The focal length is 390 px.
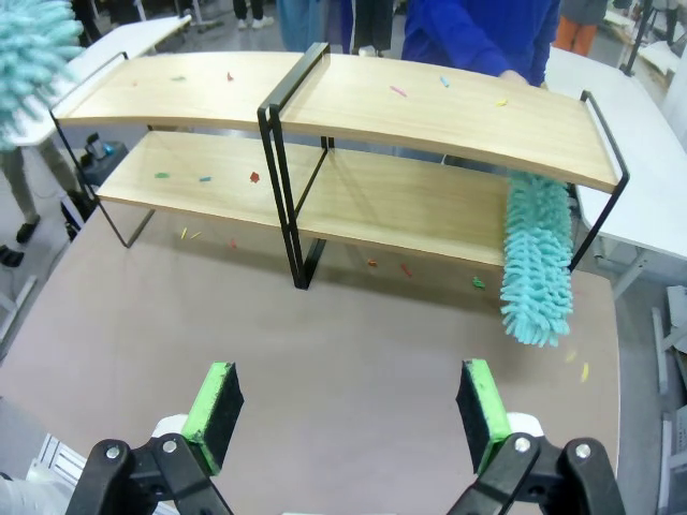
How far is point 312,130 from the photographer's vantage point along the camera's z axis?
1.323 feet

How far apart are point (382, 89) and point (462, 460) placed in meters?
0.523

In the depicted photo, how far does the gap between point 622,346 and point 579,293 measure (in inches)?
48.01

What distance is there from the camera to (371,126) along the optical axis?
393 millimetres

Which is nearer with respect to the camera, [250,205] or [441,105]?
[441,105]

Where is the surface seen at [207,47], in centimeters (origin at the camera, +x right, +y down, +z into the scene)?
(-135.5, -217.2, 326.3)

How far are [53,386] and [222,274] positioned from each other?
41.4 cm

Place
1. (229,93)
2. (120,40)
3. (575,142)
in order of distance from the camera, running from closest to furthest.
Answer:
(575,142), (229,93), (120,40)

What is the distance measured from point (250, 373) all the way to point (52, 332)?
455 millimetres

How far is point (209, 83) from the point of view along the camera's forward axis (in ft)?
1.567

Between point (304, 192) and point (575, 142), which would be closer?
point (575, 142)

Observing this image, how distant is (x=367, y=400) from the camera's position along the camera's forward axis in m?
0.564

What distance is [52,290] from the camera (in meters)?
0.688

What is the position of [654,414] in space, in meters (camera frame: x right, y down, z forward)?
(1.404, 0.673, 1.250)

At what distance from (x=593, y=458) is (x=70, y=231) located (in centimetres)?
237.9

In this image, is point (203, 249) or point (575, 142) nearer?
point (575, 142)

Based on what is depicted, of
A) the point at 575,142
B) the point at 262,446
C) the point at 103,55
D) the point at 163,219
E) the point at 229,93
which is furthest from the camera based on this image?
the point at 103,55

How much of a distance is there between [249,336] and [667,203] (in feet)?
3.638

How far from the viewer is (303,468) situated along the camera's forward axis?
50.5 cm

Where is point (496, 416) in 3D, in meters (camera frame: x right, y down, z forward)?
(0.042, 0.041, 0.095)

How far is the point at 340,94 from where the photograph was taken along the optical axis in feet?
1.428

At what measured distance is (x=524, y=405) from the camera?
0.545 m

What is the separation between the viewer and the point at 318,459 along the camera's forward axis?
51.3 cm
